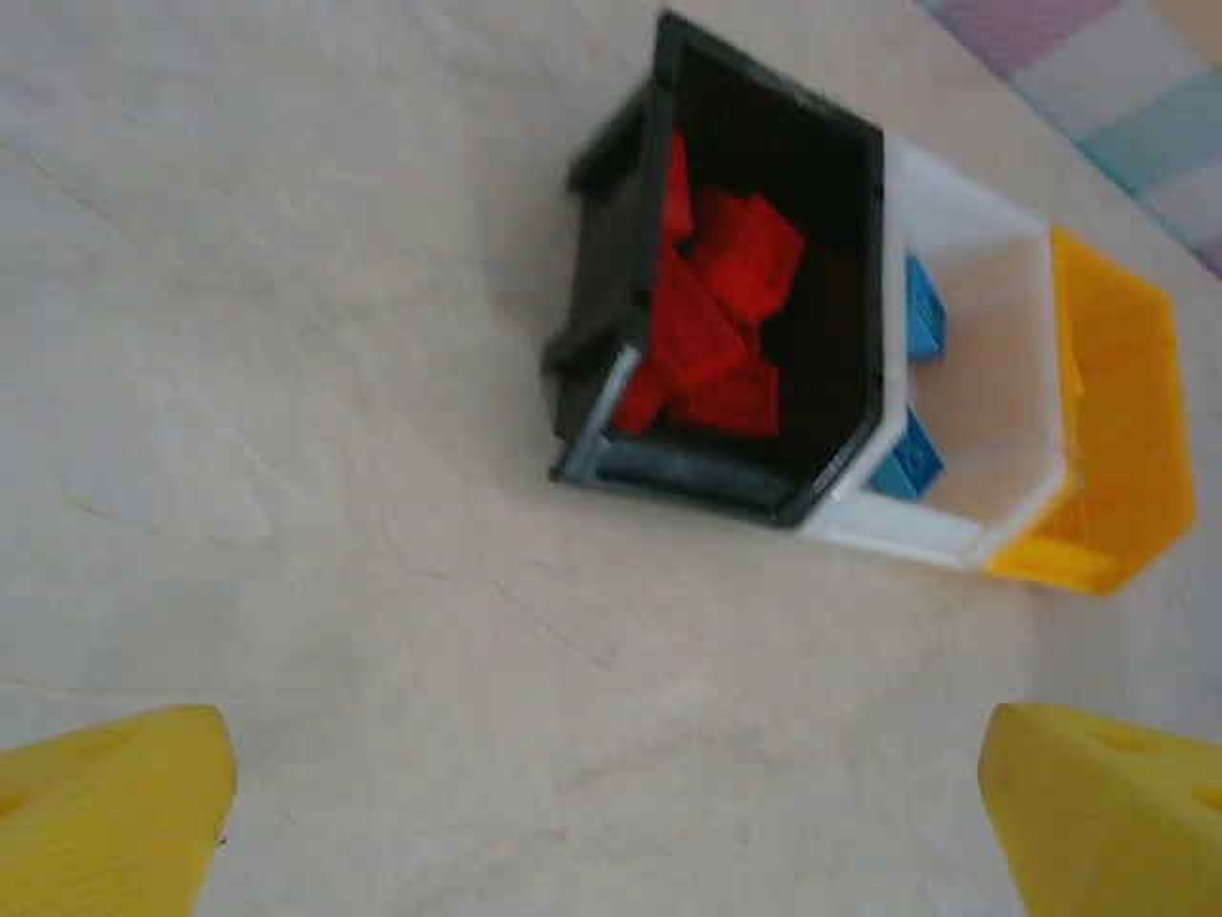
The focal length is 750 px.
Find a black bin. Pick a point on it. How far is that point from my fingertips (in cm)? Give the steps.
Where the fingertips would meet: at (606, 744), depth ~ 9.3 cm
Black bin: at (608, 325), depth ~ 26.2 cm
Forward = object depth - fingertip depth = 26.2 - 9.3 = 16.9 cm
Right of the fingertips ~ 0.2 cm
Down from the fingertips ~ -8.2 cm
Straight-line distance = sqrt(forward**2 + right**2 + down**2) = sqrt(16.9**2 + 0.2**2 + (-8.2)**2) = 18.8 cm
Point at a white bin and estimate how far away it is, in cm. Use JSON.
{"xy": [993, 363], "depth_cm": 38.7}
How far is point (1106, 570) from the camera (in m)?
0.42
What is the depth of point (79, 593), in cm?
23.0
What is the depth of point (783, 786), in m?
0.34
